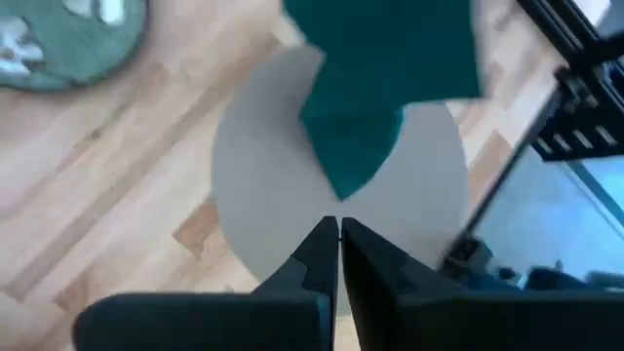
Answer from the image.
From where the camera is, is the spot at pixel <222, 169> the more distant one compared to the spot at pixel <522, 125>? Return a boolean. false
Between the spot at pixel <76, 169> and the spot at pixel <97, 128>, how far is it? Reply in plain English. approx 0.051 m
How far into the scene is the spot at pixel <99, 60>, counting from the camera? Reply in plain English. Estimated at 0.346 m.
